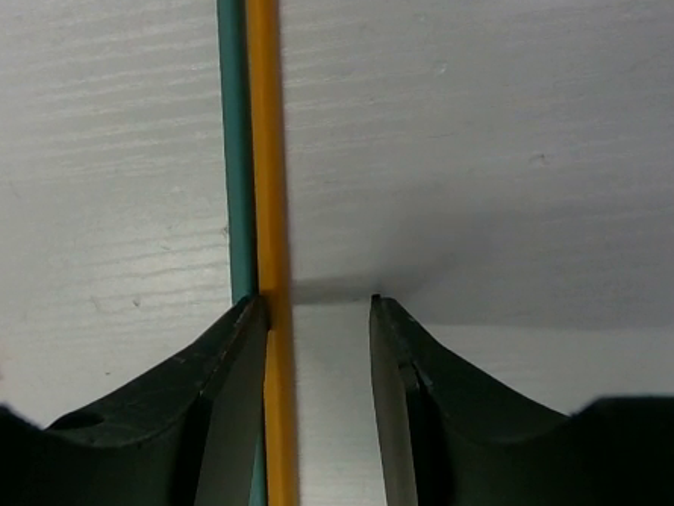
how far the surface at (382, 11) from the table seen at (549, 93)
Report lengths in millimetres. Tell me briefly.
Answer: Straight line: 38 mm.
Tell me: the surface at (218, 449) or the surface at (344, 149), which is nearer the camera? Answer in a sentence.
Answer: It's the surface at (218, 449).
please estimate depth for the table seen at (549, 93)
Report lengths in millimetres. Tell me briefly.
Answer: 123 mm.
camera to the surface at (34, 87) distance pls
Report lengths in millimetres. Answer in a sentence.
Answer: The surface at (34, 87) sits about 136 mm away.
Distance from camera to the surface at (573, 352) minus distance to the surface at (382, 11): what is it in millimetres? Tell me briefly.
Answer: Around 29 mm deeper.
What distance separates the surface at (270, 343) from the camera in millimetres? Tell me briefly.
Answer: Depth: 156 mm.
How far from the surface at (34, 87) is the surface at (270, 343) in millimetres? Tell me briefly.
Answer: Roughly 85 mm.
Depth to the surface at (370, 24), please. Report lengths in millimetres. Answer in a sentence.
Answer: The camera is 121 mm from the surface at (370, 24).
